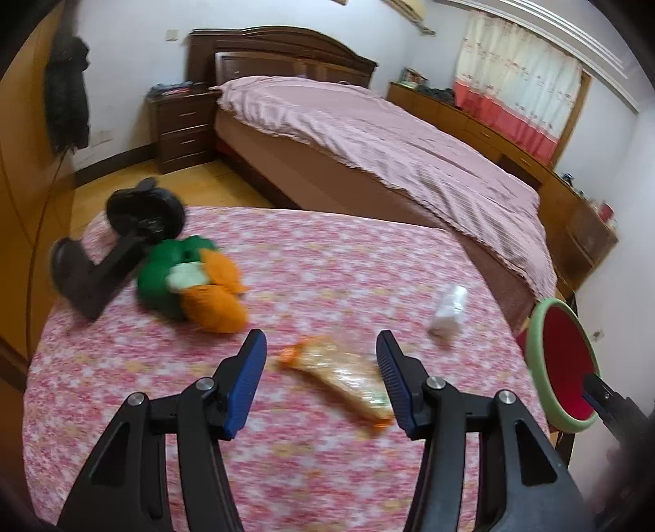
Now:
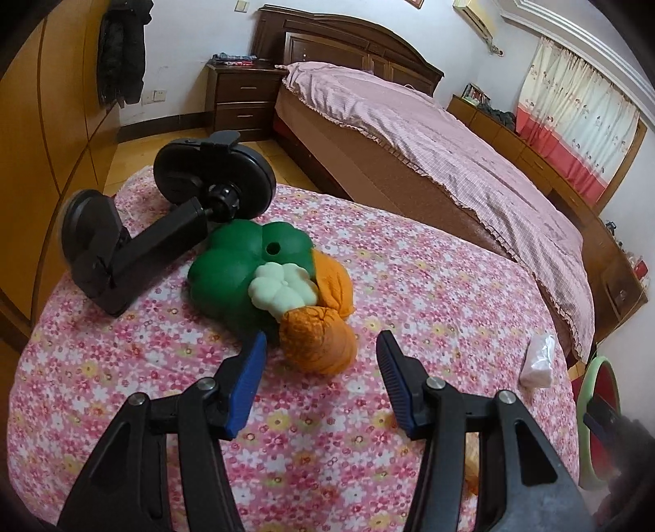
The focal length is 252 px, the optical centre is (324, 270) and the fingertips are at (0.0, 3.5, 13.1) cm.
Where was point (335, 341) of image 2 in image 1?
[218, 305]
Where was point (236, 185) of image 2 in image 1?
[160, 216]
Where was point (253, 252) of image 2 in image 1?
[173, 259]
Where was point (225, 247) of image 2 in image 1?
[156, 260]
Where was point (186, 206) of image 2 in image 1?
[127, 238]
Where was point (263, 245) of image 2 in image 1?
[180, 254]
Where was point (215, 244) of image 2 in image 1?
[150, 259]
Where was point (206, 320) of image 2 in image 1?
[152, 311]
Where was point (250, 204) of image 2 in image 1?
[172, 228]
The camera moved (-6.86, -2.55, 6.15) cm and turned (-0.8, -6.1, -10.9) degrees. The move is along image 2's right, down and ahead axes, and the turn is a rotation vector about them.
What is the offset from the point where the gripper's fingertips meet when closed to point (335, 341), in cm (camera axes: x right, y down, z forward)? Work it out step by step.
In image 1: (218, 305)
Lens distortion: too large to triangulate
Depth by eye: about 12.0 cm
Right of the camera = (x - centre x) * depth / focal length = (335 - 324) * 12.0 / 252 = 0.5 cm
Down from the camera = (y - centre y) * depth / focal length = (341 - 270) * 12.0 / 252 = 3.4 cm
From the fingertips = (right, down, depth) - fingertips = (0.5, 3.4, 12.0) - (0.0, 3.5, 13.1) = (0.5, -0.1, -1.1) cm
Would closing now pinch that exact spot? yes
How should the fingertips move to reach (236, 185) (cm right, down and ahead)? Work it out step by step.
In image 1: (160, 216)
Lens distortion: too large to triangulate
Depth by eye: about 16.5 cm
Right of the camera: about -6.3 cm
Down from the camera: about -6.1 cm
From the fingertips = (right, down, depth) - fingertips = (-6.3, -6.1, 16.5) - (0.0, 3.5, 13.1) = (-6.3, -9.6, 3.4) cm
Would closing now pinch that exact spot? no
